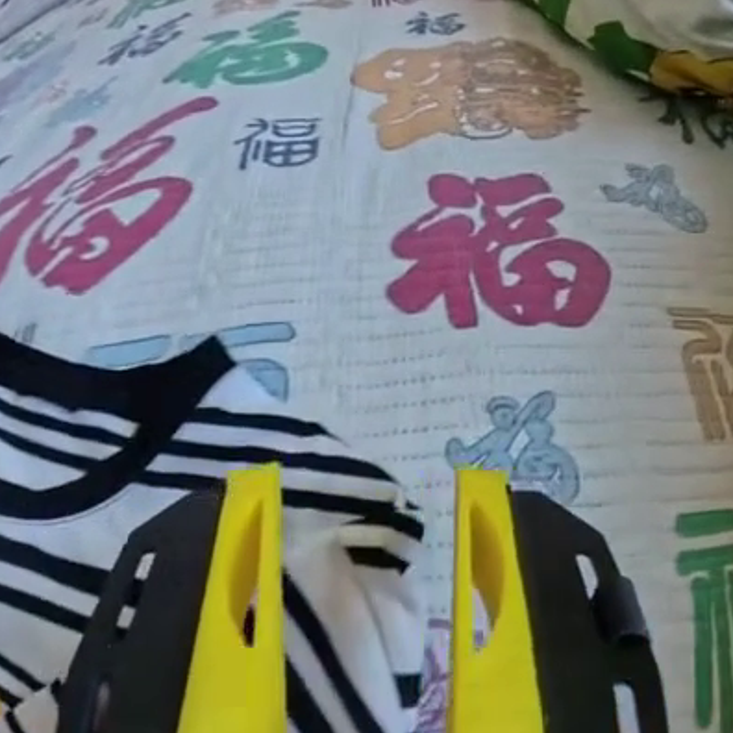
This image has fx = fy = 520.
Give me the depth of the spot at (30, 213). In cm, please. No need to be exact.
About 34 cm.
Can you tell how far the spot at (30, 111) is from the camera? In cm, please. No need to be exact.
The camera is 46 cm from the spot at (30, 111).
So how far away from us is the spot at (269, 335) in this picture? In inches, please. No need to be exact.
Depth: 10 in.
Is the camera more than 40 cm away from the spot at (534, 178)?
No
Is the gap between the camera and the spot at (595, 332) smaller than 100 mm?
No
